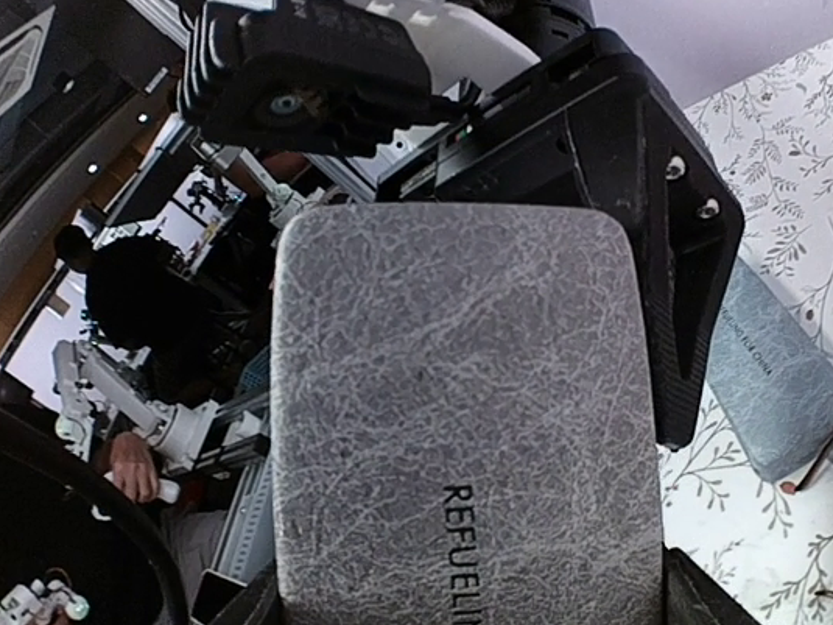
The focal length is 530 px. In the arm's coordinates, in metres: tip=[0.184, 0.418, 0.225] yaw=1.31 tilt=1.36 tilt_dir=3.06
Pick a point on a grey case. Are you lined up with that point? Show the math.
Grey case: at (469, 513)
Going straight down, the gripper lands at: (481, 583)
Offset right in the image ≈ 0.015 m, after correcting for the viewing angle (in raw pixels, the point is left of the landing spot)
Offset up in the image ≈ 0.003 m
Image right, in the arm's axes = (cos(yaw), sin(yaw)) = (cos(1.31), sin(1.31)) = (0.258, 0.966)
Image up, in the arm's axes = (-sin(yaw), cos(yaw)) = (-0.966, 0.258)
Move = offset right × image right + offset up × image up = 0.015 × (0.258, 0.966) + 0.003 × (-0.966, 0.258) = (0.001, 0.015) m
Goal = tip + move = (0.184, 0.418) + (0.001, 0.015) = (0.185, 0.433) m
Distance to move = √(0.001² + 0.015²) = 0.015 m
Lined up (within 0.02 m)? 0.015 < 0.02, so yes
